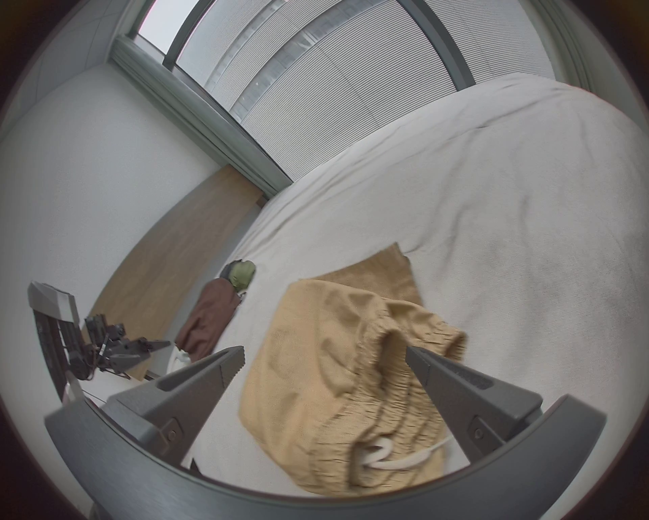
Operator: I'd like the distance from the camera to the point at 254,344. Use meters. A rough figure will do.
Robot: 0.32 meters.
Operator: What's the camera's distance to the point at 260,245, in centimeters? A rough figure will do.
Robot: 69 centimeters.
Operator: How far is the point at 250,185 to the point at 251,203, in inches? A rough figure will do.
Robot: 7 inches.
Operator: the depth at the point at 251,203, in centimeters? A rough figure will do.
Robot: 128 centimeters.
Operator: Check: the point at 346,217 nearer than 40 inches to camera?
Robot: Yes.
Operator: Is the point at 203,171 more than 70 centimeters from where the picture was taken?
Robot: Yes.
